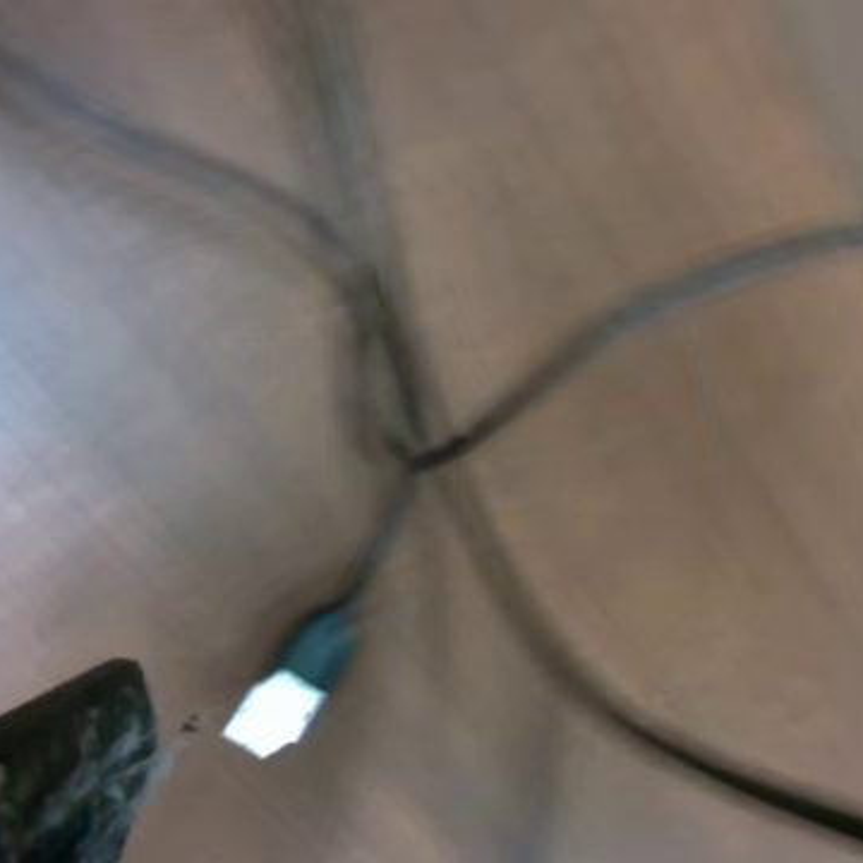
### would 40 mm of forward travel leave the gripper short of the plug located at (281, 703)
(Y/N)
Y

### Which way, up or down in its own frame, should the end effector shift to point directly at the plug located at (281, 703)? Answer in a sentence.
For pointing at the plug located at (281, 703), the required vertical shift in the gripper frame is down.

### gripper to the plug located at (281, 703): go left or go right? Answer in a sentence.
In this image, the plug located at (281, 703) sits on the gripper's left.

